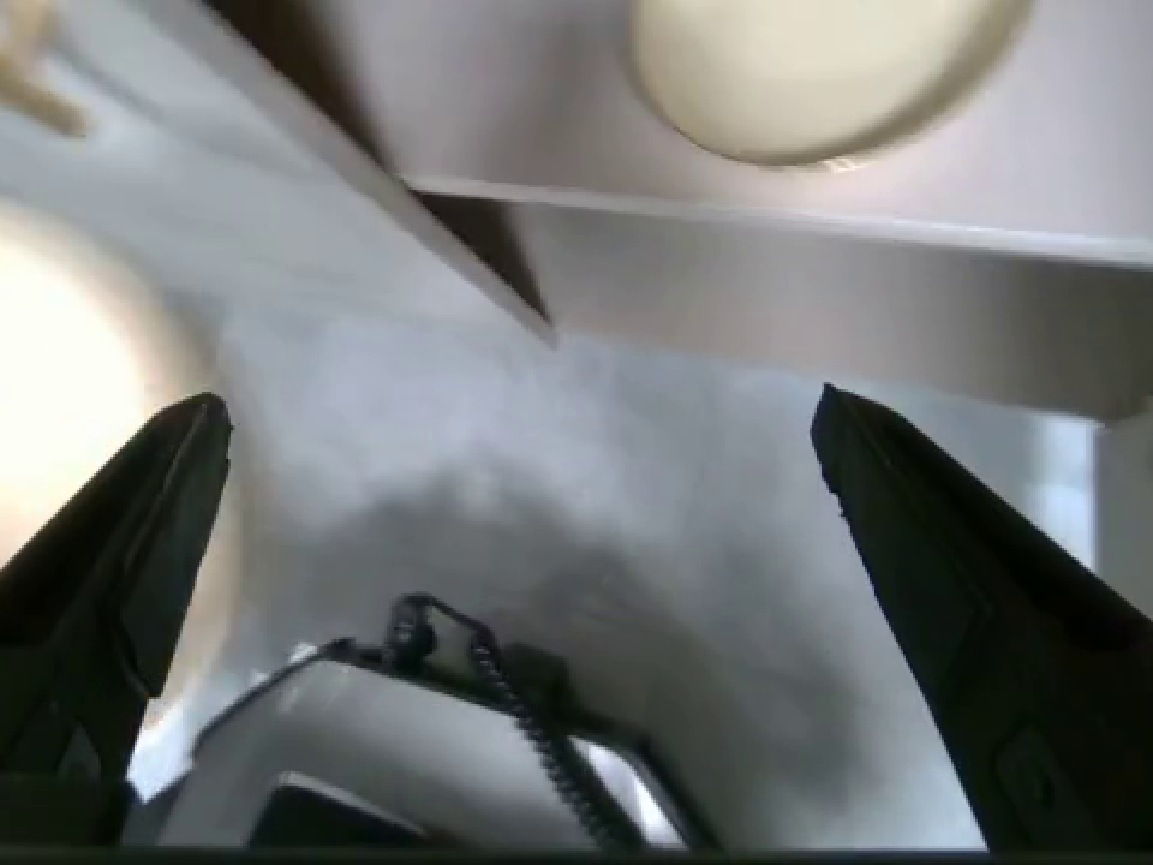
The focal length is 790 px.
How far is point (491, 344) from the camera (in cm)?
82.4
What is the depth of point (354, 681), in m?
0.612
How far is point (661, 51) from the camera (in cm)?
35.1
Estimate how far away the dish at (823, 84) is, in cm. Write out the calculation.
Actual size ≈ 13.5 cm
Edges: (640, 84), (978, 84)
Size in the image = 978 - 640 = 338 px
Distance = focal length * actual size / size in the image = 790 * 13.5 / 338 = 31.6 cm
